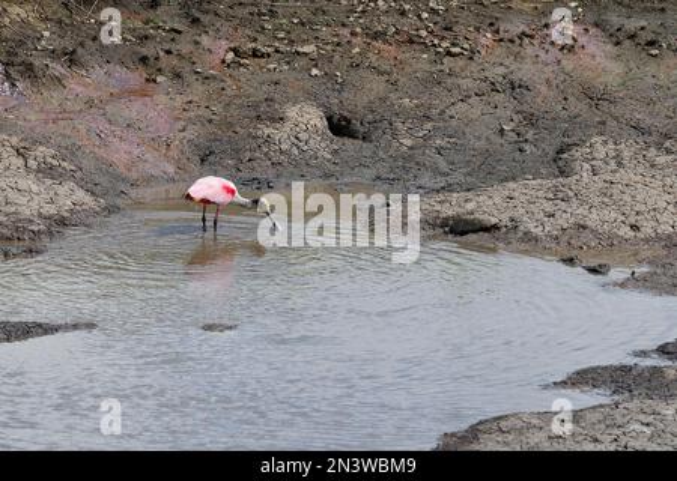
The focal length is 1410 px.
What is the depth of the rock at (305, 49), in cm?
2182.8
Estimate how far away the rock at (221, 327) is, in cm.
1247.7
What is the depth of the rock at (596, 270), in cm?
1507.0
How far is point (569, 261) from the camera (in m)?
15.42
